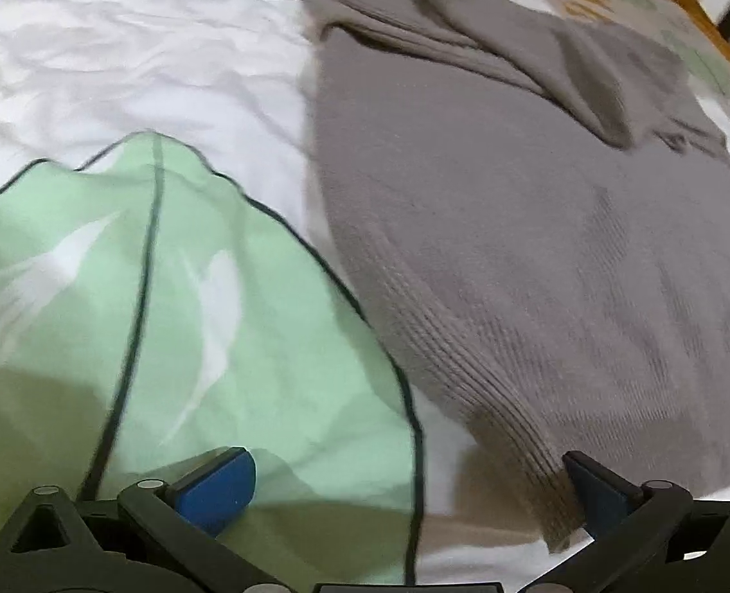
Prompt: Depth of the point at (76, 127) from the viewer, in centimetres? Round it. Number only.
Response: 19

Prompt: Distance of the point at (560, 432) from the lens, in centimetres? Round it. Number only.
Response: 15

Prompt: How much farther off is the point at (705, 205) than the point at (379, 120), in centimetres? Round it. Number only.
Response: 5

